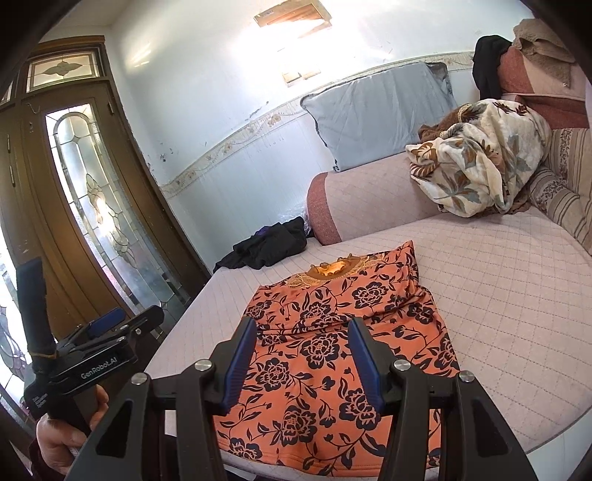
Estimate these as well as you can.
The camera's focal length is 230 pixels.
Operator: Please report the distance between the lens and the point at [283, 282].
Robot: About 68.1cm
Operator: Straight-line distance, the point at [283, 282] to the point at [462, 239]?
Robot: About 52.0cm
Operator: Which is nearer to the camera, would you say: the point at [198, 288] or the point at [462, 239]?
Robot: The point at [462, 239]
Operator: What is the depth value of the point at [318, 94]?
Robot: About 77.5cm
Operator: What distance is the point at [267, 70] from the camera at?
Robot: About 79.8cm
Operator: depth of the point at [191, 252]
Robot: About 133.4cm
